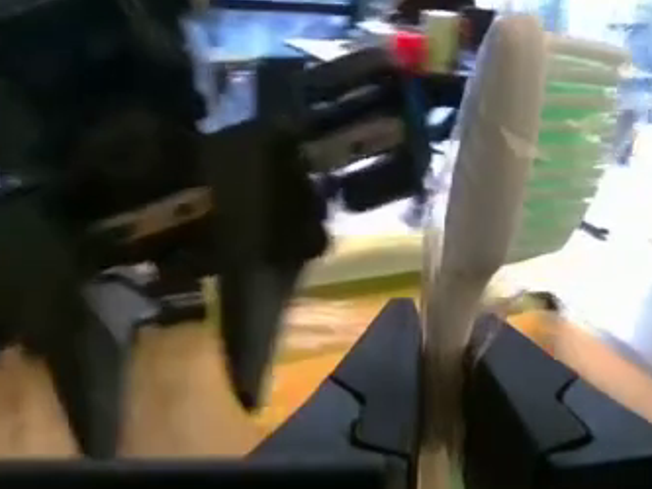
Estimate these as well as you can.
Give me the range from the camera to point 310,28. I need it in millimetres. Just the number.
3485
From the camera's point of view, is point 607,368 or the green-bristled toothbrush at 494,153 farther away?
point 607,368
How far does point 81,364 lie from the point of view of this shot? I need it in millimetres. Just the number.
165
From the camera's point of view, how much farther is point 419,186 than point 94,374? I need it in millimetres. Just the number.
52
Guess how far point 124,374 is from the lens. I need it in millimetres. Just the number.
195
Depth reading at point 81,292? I need it in millimetres. Just the number.
190
Tell me the distance between the green-bristled toothbrush at 494,153 and point 94,374. I need it in millimetres. Just the number.
128
